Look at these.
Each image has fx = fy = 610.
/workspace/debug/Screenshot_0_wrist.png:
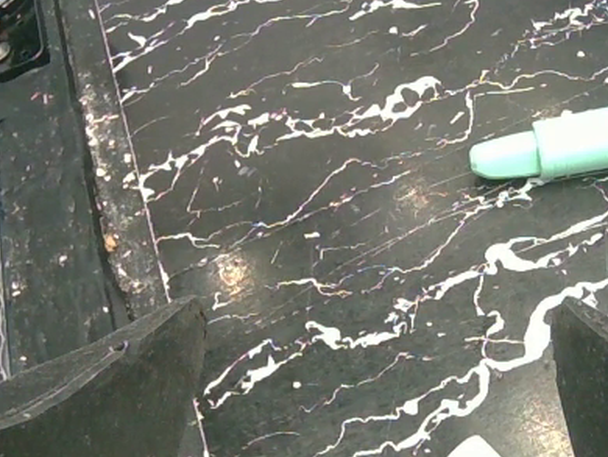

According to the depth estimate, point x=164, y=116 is 0.438 meters from the camera.
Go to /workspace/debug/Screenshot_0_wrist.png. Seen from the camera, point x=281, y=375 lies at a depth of 0.320 meters.
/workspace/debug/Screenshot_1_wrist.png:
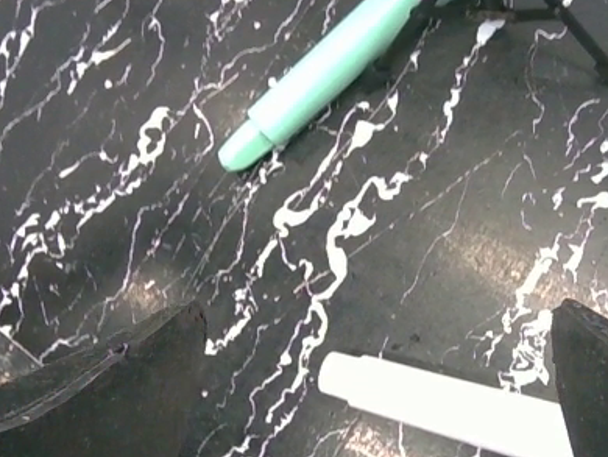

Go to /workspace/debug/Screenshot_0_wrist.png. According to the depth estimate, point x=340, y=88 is 0.405 meters from the camera.
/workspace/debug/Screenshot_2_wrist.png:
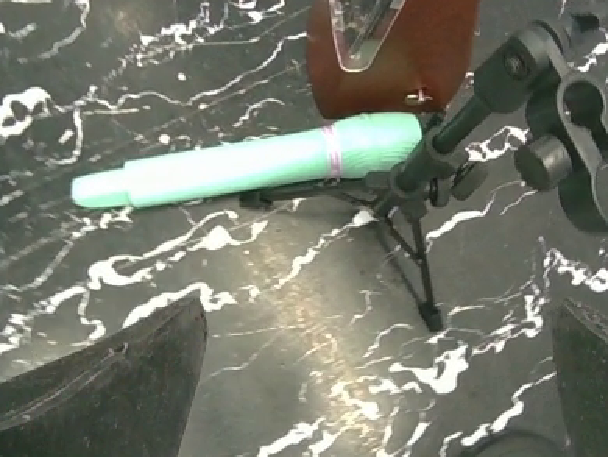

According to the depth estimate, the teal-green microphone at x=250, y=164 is 0.417 meters from the camera.
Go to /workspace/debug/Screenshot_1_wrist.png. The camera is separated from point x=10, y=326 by 0.474 meters.
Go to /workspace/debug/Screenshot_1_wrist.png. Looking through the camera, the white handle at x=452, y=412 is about 0.325 meters away.
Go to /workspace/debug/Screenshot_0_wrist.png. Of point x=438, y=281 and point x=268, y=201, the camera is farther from point x=268, y=201.
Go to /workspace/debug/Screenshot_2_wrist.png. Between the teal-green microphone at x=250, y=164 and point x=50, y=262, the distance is 0.147 meters.
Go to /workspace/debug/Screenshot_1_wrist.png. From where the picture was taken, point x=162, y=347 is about 0.125 meters away.
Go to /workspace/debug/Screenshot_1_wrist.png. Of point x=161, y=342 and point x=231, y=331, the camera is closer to point x=161, y=342.
